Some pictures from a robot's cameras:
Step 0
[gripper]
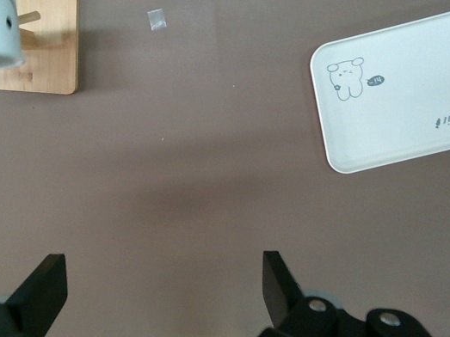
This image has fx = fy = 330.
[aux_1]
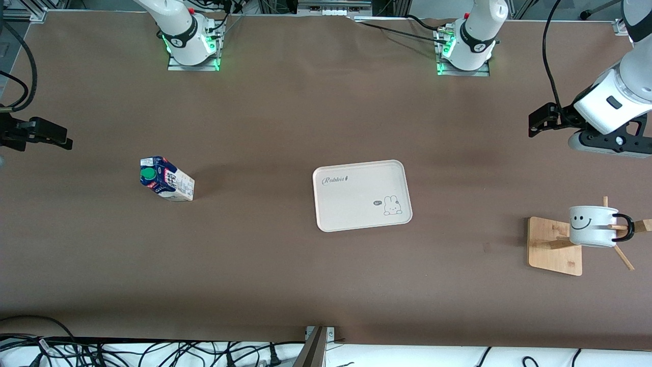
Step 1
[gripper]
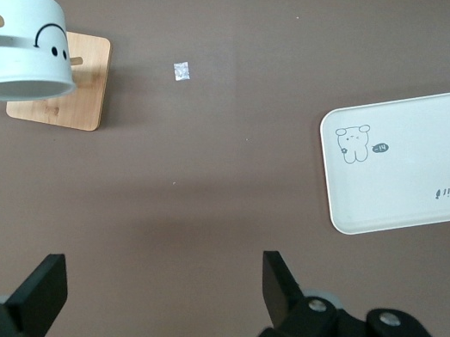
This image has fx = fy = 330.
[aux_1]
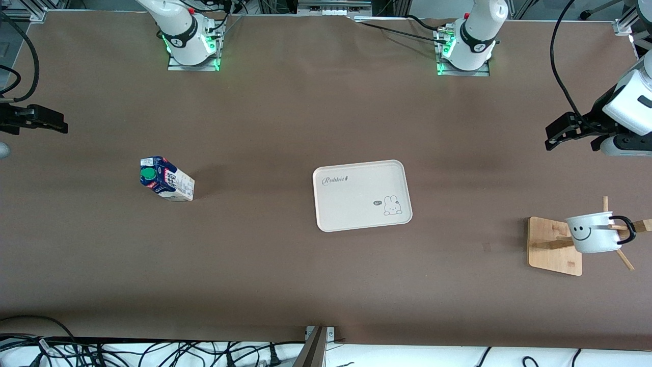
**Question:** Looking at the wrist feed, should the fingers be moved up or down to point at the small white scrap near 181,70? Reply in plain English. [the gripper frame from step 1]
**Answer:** Needs to go up.

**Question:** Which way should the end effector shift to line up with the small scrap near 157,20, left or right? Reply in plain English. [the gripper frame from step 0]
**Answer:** Left for the small scrap near 157,20.

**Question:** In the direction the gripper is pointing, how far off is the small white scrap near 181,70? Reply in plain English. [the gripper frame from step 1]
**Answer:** It's 42 centimetres.

